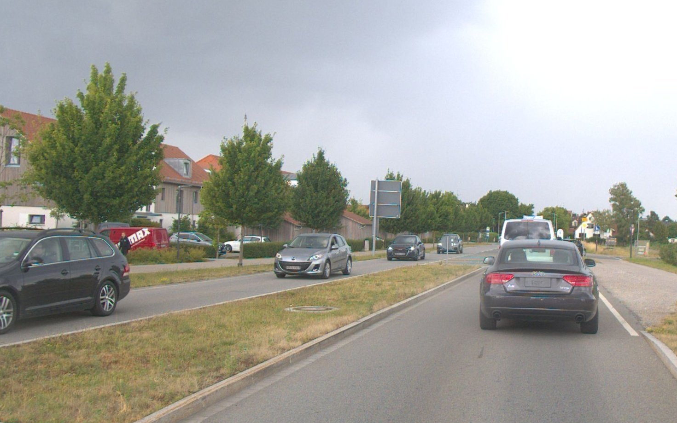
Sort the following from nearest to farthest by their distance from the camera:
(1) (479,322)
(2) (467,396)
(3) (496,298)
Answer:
1. (2) (467,396)
2. (3) (496,298)
3. (1) (479,322)

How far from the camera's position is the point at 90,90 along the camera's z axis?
86.5ft

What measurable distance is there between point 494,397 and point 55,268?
310 inches

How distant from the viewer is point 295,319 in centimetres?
1191

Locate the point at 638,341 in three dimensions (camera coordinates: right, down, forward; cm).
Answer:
(431, 178, 1045)

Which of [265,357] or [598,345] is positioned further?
[598,345]

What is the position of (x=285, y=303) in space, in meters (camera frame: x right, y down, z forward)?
(-1.08, 1.79, 15.28)

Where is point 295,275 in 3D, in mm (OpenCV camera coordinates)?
(-1522, 2156, 26414)

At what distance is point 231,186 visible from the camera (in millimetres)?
36270

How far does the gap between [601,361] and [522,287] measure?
2070 millimetres

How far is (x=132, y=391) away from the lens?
22.1 ft

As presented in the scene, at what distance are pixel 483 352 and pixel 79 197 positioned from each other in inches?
742

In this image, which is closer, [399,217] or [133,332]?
[133,332]

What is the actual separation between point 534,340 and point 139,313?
23.4 feet

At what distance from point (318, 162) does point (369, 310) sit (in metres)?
37.3

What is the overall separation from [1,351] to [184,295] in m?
9.32

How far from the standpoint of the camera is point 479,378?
7.78m

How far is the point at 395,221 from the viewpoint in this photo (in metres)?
70.6

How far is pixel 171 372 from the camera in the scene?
6.84 m

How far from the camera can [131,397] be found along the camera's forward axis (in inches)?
257

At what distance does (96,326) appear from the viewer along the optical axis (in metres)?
11.8

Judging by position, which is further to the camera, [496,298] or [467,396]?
[496,298]

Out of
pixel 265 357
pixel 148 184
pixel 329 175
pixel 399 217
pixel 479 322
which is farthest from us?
pixel 399 217
